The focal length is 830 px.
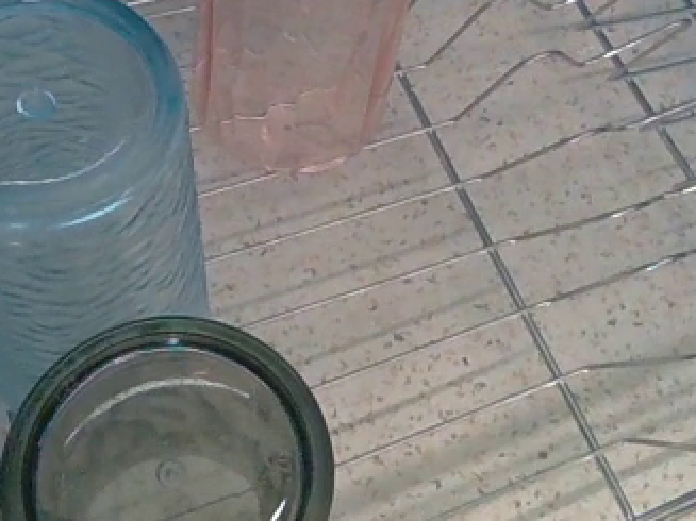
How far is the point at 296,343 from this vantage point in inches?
13.21

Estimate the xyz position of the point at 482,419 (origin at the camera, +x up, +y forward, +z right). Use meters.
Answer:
(-0.064, 0.336, 0.054)

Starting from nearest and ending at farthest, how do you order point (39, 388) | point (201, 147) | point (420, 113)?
point (39, 388) < point (201, 147) < point (420, 113)

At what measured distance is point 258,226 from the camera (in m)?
0.355

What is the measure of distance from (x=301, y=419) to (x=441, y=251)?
0.217m

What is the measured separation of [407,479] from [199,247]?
13.8 cm

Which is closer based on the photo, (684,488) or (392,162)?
(684,488)

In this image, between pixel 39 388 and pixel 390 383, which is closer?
pixel 39 388

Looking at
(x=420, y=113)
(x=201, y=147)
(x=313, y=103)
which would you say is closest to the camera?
(x=313, y=103)

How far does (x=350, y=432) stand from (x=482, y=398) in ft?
0.187

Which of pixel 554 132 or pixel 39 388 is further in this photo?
pixel 554 132

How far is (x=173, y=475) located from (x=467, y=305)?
0.741ft

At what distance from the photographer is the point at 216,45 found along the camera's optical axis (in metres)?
0.294

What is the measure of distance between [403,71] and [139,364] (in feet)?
0.911

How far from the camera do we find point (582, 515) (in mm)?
327

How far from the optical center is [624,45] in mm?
443

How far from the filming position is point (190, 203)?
0.211 meters

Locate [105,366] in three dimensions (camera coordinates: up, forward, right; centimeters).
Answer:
(-2.0, 15.4, -4.5)

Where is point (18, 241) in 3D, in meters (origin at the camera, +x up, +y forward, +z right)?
(0.004, 0.169, -0.068)

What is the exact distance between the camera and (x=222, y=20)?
0.277 metres

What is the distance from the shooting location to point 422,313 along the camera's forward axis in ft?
1.153

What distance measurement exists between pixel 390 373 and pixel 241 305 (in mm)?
67

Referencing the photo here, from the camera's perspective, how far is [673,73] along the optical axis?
437 millimetres
